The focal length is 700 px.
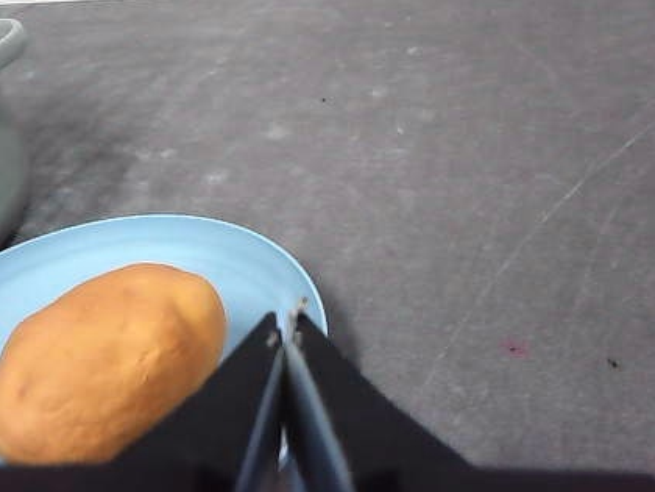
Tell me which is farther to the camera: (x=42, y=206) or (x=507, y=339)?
(x=42, y=206)

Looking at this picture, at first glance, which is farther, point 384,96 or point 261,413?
point 384,96

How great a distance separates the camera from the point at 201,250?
0.35m

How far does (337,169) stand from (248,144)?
74 mm

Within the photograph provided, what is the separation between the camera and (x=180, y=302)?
25.9cm

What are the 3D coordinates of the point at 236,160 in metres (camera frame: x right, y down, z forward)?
(-0.059, -0.055, 0.448)

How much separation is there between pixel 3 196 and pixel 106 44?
0.35 m

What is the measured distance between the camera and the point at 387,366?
294 millimetres

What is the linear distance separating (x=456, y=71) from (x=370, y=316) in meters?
0.27

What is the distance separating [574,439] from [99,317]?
172 mm

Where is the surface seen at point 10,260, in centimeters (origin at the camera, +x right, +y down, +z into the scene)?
(-15.7, 0.7, 34.1)

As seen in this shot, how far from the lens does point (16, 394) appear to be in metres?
0.23

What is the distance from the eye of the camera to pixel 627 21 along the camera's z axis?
0.56 meters

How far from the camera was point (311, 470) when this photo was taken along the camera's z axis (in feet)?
0.33

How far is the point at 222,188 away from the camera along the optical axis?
423 mm

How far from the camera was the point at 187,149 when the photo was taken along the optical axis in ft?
1.53

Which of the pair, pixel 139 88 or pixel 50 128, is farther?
pixel 139 88

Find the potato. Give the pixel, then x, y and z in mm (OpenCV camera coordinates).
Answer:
(105, 361), at (-75, 39, 236)
